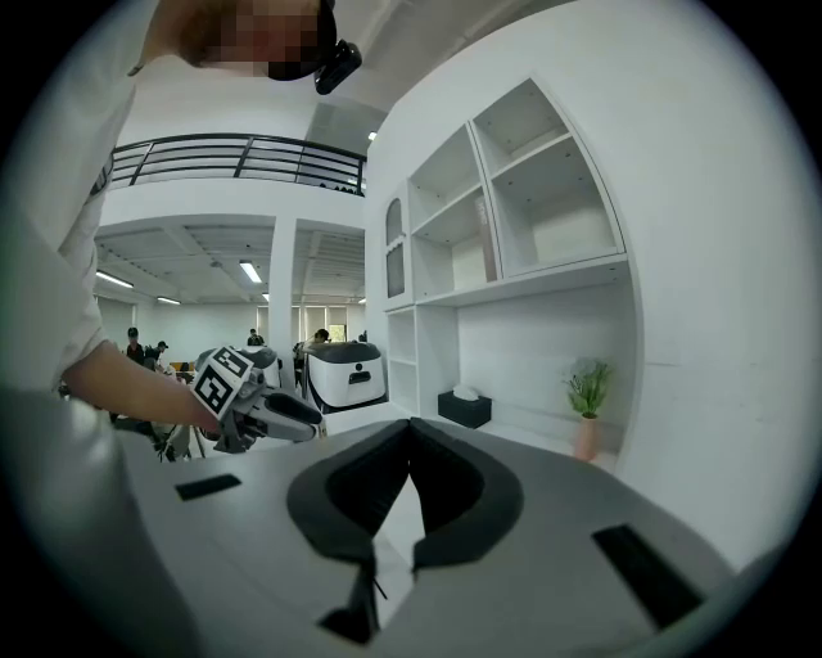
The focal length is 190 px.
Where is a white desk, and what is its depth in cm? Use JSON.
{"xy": [536, 435], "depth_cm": 55.5}
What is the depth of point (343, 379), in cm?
118.6
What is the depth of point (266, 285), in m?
3.909
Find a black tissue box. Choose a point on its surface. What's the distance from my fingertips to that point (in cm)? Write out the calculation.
Where the fingertips would meet: pixel (399, 417), depth ≈ 10.7 cm
Black tissue box: pixel (464, 409), depth ≈ 71.4 cm
Forward = object depth - fingertip depth = 71.4 - 10.7 = 60.7 cm
Right of the fingertips ≈ 21.5 cm
Down from the fingertips ≈ 27.3 cm
Total distance = √(forward² + right² + down²) = √(60.7² + 21.5² + 27.3²) = 69.9 cm
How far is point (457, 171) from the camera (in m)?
0.753
